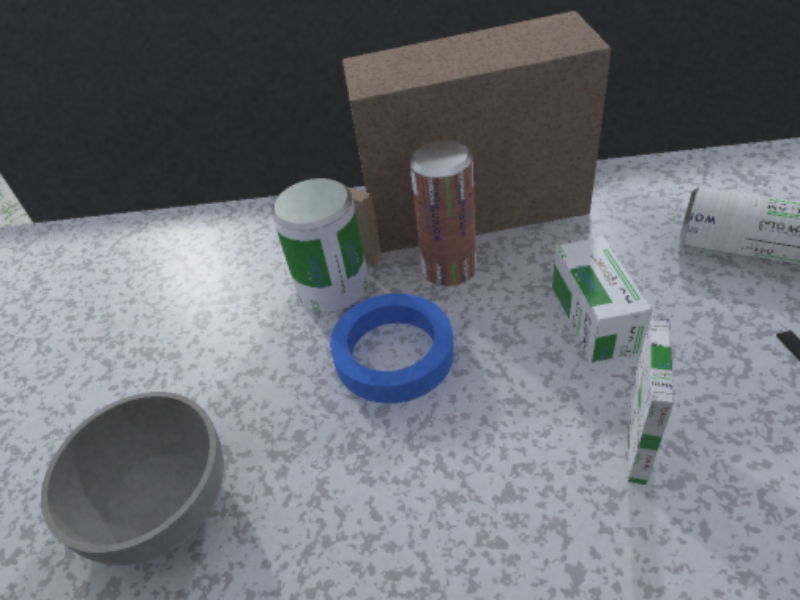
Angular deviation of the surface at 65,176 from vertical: 0 deg
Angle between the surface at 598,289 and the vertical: 90 deg
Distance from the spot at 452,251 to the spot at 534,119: 5.5 in
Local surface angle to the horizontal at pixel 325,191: 0 deg
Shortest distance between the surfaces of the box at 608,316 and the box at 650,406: 1.7 in
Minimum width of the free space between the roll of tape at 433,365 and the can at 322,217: 0.8 in
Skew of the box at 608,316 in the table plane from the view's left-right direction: 80 deg
